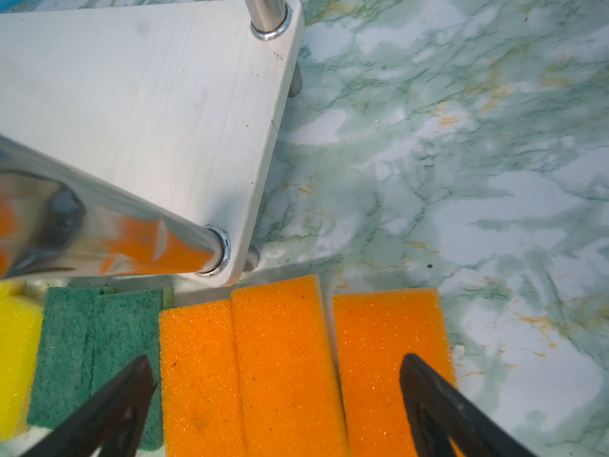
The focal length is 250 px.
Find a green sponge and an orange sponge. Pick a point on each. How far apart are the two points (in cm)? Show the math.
Green sponge: at (126, 313), depth ≈ 22.5 cm
Orange sponge: at (291, 400), depth ≈ 17.3 cm
Gap across the image ≈ 14.7 cm
Depth gap = 22.5 − 17.3 = 5.2 cm
Straight-line distance = √(gap across the image² + depth gap²) = √(14.7² + 5.2²) = 15.6 cm
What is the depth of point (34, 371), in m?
0.252
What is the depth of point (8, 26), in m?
0.284
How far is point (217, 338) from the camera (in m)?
0.197
